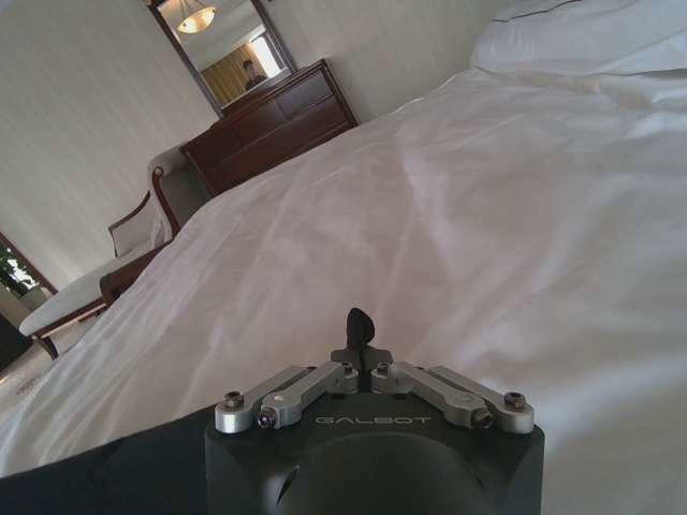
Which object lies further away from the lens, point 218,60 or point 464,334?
point 218,60
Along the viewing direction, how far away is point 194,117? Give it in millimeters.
approx. 3248 mm
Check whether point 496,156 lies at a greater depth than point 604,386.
yes
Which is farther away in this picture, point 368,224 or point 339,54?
point 339,54
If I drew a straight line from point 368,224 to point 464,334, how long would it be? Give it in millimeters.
approx. 266 mm
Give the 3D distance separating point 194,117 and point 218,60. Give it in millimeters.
approx. 470 mm
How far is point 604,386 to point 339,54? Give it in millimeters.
approx. 3225 mm
